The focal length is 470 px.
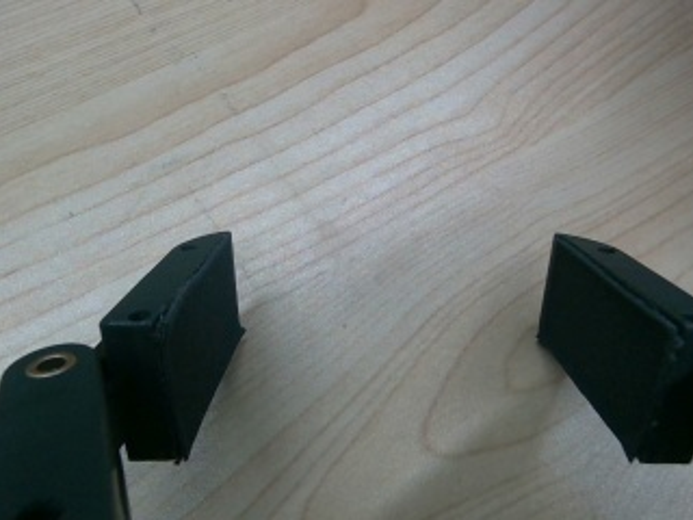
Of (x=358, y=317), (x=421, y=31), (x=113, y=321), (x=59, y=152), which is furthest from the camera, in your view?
(x=421, y=31)

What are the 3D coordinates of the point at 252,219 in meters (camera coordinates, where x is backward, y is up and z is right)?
(-0.118, 0.010, -0.024)

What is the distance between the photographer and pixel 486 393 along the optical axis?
0.098m

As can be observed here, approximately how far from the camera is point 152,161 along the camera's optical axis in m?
0.127

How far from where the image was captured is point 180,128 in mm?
133

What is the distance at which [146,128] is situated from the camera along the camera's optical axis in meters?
0.133

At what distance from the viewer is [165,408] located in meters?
0.066

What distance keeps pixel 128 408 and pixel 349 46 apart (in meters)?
0.124

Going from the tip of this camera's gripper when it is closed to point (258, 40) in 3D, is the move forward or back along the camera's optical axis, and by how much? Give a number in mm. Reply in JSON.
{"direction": "forward", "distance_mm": 38}

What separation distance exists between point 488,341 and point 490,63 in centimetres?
8.8

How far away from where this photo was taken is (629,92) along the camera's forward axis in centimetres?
13.7

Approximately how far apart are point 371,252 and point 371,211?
12mm

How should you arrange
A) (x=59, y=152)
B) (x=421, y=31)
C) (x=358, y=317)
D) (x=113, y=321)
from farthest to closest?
(x=421, y=31) > (x=59, y=152) > (x=358, y=317) > (x=113, y=321)

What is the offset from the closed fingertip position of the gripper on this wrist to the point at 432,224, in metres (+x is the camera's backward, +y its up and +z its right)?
(-0.005, 0.011, 0.010)

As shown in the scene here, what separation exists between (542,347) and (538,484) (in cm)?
2.8

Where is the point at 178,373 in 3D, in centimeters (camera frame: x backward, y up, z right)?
(-6.7, -1.6, -2.4)

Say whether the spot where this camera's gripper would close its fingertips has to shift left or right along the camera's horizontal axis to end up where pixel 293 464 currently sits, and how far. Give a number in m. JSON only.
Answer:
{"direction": "left", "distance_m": 0.022}

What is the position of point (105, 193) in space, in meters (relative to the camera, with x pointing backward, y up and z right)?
(-0.123, 0.017, -0.063)

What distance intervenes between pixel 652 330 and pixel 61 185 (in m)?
0.135

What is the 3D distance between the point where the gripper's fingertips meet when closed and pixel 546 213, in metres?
0.042

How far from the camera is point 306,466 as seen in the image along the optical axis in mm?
92

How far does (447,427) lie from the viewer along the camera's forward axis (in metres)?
0.095

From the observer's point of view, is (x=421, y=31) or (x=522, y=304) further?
(x=421, y=31)

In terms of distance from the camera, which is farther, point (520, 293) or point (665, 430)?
point (520, 293)

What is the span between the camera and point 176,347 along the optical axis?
6.6cm

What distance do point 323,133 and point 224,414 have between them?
0.078 metres

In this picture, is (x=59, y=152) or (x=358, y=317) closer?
(x=358, y=317)
